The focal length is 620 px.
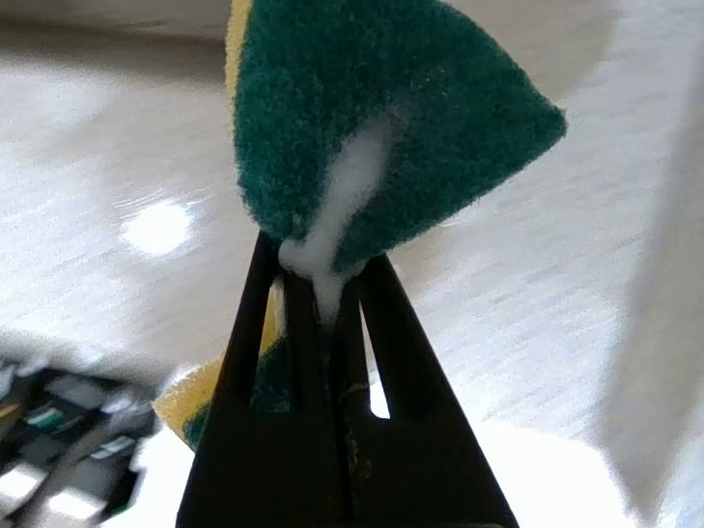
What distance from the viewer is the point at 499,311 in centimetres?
19.9

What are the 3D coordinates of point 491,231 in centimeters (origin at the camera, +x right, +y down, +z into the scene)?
(4.0, -1.0, 19.2)

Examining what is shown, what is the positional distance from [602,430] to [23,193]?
200mm

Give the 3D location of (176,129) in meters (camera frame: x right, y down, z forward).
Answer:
(-0.054, -0.041, 0.183)

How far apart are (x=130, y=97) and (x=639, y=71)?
145mm

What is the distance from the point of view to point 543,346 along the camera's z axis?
0.662ft

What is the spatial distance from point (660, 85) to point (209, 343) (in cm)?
15.3

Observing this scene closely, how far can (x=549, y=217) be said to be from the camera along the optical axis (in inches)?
7.53

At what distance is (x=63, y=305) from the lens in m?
0.20

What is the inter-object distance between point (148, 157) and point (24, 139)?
0.04 metres

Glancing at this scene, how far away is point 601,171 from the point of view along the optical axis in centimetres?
18.8

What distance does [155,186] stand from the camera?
18.8 cm

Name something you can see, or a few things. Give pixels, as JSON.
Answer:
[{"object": "sponge", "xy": [370, 106]}]

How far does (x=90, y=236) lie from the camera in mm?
192

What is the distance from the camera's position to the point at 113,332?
20.2cm
